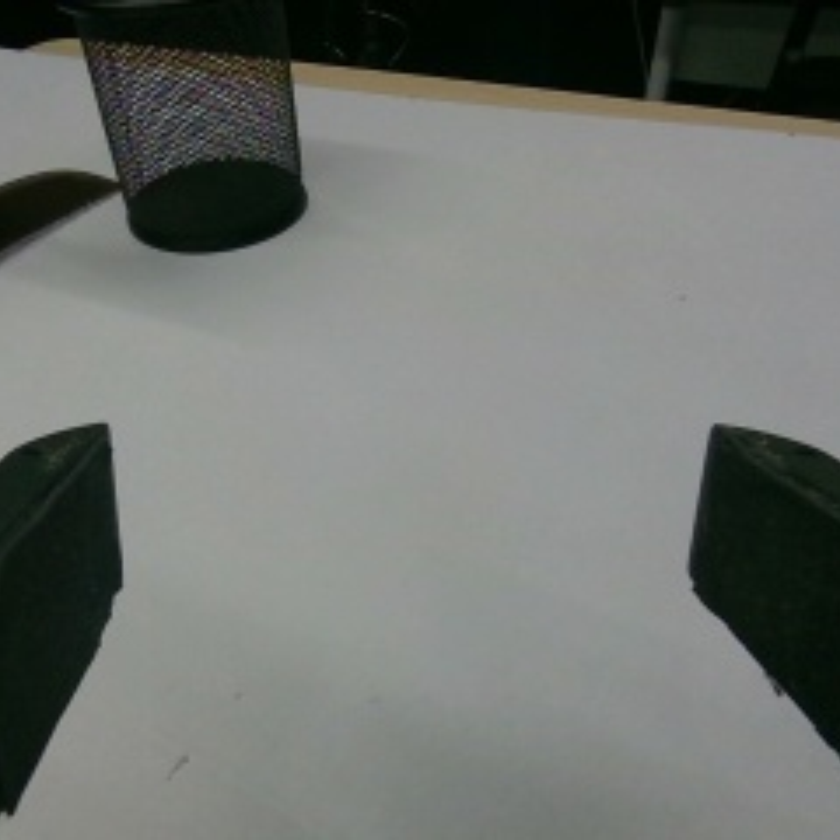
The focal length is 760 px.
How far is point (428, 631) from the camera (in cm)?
18.1
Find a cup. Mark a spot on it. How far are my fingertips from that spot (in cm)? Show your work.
Where the fingertips would meet: pixel (401, 463), depth ≈ 11.2 cm
Cup: pixel (187, 57), depth ≈ 27.2 cm
Forward = object depth - fingertip depth = 27.2 - 11.2 = 16.0 cm
Right of the fingertips ≈ -6.4 cm
Down from the fingertips ≈ -13.6 cm
Total distance = √(forward² + right² + down²) = √(16.0² + (-6.4)² + (-13.6)²) = 22.0 cm
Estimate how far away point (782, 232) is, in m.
0.305
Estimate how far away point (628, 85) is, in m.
1.834
